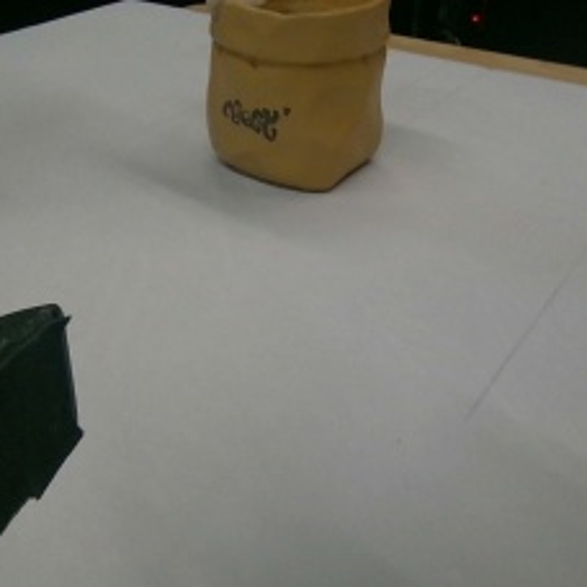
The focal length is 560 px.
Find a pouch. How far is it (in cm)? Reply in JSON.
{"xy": [297, 96], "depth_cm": 22.9}
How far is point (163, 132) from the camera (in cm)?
31.7
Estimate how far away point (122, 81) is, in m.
0.385
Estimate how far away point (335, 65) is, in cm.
22.4
